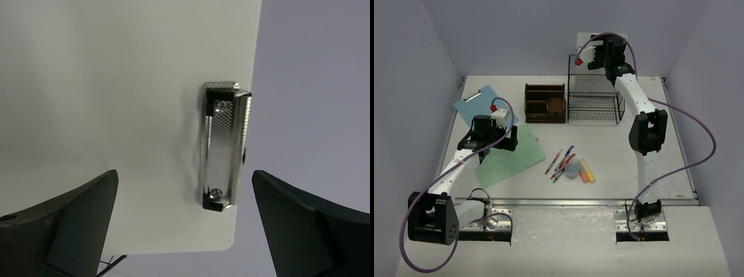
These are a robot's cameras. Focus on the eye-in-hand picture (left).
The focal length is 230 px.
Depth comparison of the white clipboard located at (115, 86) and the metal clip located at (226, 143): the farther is the metal clip.
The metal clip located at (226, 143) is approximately thirty-one millimetres in width.
